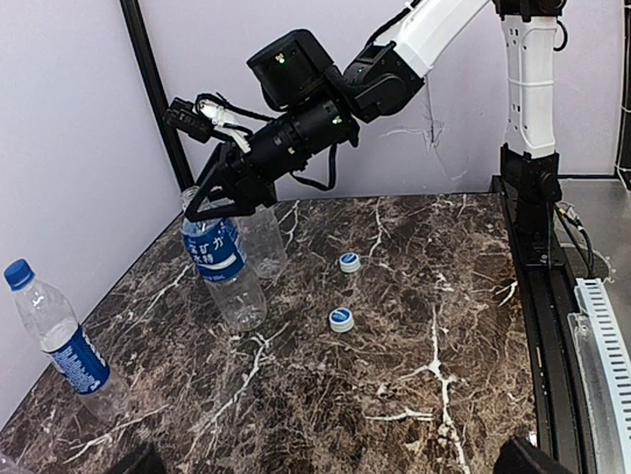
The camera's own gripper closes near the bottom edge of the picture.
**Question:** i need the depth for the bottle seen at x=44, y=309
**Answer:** 34 cm.

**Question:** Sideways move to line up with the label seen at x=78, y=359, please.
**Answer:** Left 28 cm.

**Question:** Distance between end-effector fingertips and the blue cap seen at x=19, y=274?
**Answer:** 38 cm.

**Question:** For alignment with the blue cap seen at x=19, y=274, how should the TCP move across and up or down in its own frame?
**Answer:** Left 31 cm and down 6 cm.

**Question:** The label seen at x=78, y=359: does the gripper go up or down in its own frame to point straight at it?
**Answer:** Down.

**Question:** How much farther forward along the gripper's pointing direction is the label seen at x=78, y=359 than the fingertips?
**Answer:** 23 cm.

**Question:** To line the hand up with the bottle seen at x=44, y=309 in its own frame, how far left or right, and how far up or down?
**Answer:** Left 29 cm and down 10 cm.

